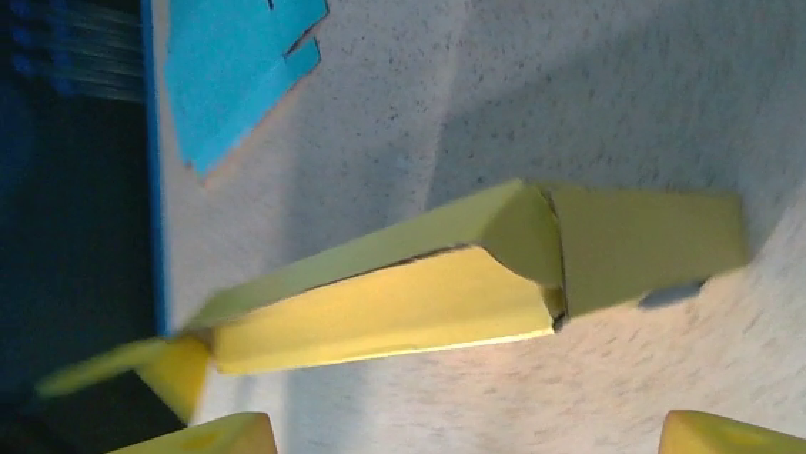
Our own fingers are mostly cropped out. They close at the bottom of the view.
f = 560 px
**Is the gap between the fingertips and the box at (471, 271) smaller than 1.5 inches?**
No

